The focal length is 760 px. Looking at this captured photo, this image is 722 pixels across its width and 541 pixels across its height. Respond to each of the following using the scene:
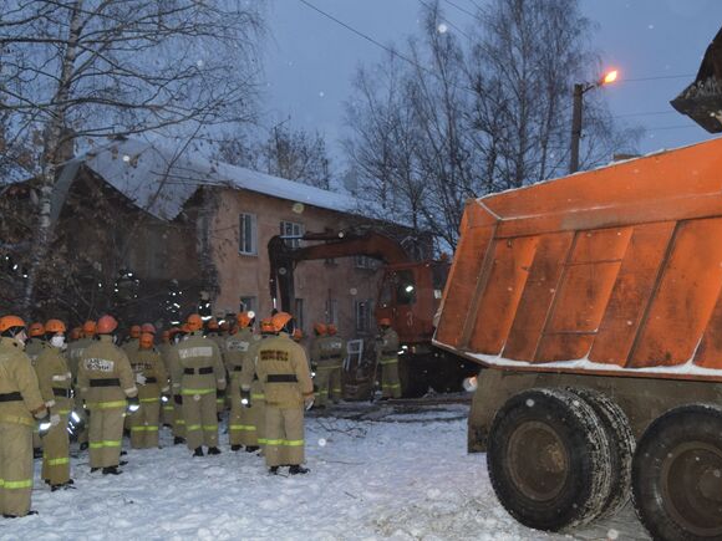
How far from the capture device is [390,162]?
27.9 metres

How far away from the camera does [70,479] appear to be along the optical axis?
863 centimetres

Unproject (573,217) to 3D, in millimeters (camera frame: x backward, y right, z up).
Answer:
(-6449, 1773, 448)

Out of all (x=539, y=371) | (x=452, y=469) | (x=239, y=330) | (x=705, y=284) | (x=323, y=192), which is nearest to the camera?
(x=705, y=284)

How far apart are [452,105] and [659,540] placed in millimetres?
22912

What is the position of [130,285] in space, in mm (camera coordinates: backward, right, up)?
(-17220, -5249, -339)

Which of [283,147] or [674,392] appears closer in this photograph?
[674,392]

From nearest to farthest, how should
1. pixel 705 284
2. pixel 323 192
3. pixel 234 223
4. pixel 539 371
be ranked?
pixel 705 284 → pixel 539 371 → pixel 234 223 → pixel 323 192

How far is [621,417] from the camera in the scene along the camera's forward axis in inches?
246

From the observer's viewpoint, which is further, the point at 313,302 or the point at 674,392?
the point at 313,302

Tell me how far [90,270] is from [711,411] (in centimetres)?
1392

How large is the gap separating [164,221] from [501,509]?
13.2 meters

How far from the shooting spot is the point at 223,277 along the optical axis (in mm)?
23986

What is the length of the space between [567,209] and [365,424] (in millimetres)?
7611

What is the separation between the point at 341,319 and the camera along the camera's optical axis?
99.8ft

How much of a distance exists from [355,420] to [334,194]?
856 inches

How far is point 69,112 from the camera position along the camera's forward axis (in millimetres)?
14698

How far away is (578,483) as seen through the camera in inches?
237

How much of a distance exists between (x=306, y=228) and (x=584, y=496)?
75.3ft

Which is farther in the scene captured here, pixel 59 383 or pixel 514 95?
pixel 514 95

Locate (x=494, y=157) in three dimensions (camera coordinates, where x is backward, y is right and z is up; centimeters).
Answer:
(-2545, 442, 375)

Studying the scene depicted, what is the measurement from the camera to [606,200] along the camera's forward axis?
6.24 meters

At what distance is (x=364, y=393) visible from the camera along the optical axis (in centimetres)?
1839
